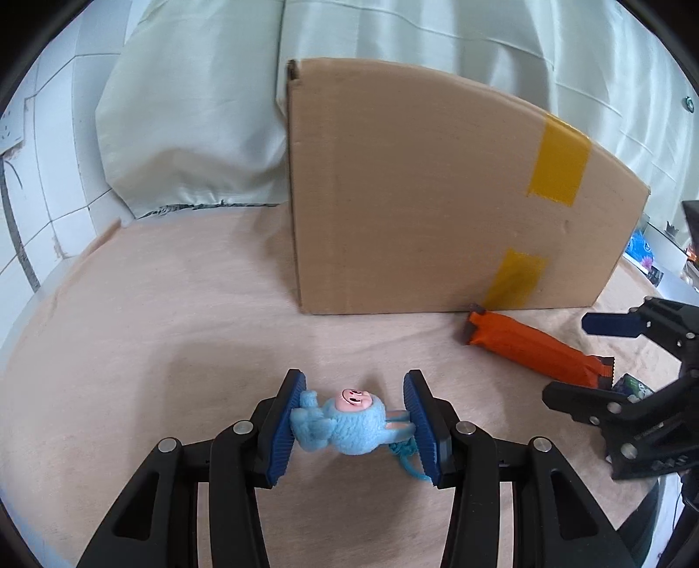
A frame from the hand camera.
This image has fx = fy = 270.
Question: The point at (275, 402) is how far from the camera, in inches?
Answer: about 3.7 inches

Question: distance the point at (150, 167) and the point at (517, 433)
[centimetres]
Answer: about 47.5 centimetres

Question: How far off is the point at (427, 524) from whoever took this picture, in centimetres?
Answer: about 9.5 centimetres

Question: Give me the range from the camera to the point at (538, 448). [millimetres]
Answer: about 61 millimetres

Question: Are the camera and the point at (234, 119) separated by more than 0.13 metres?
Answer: yes

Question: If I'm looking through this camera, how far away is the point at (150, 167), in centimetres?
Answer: about 24.7 centimetres

